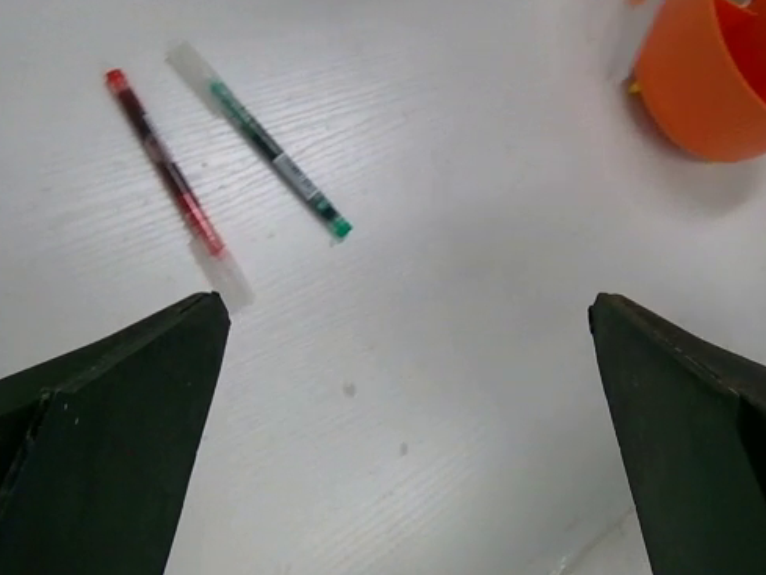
Prompt: Which vertical rule-of-thirds line is the green pen at pixel (x=188, y=65) nearer to: right or left? Answer in JSON.
Response: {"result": "left"}

Prompt: In a left-to-right scan of the image, is the green pen at pixel (x=188, y=65) met before or after the midpoint? Answer in JSON.
Response: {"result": "before"}

